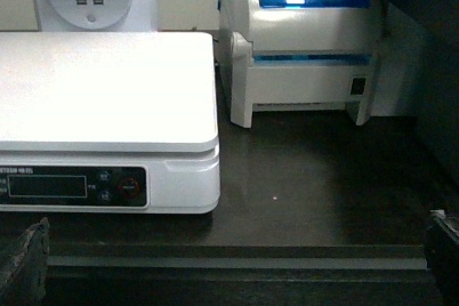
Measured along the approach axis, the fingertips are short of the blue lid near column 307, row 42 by 420 mm.
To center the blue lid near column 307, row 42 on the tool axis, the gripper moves 118 mm right and 100 mm down.
